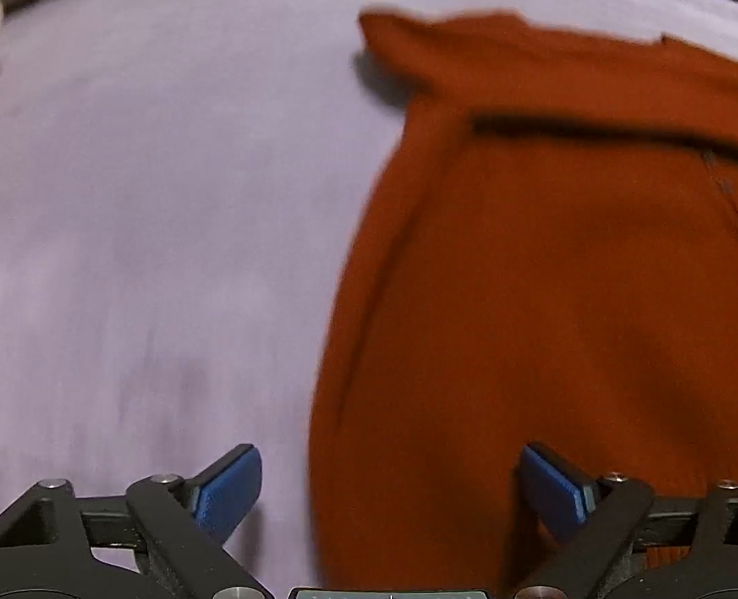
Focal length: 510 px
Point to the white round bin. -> Can't see any white round bin
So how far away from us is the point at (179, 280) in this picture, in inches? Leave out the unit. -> 9.0
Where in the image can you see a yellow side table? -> Yellow side table not visible
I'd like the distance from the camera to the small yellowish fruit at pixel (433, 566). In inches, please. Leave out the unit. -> Not in view
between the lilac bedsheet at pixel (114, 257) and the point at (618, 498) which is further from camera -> lilac bedsheet at pixel (114, 257)
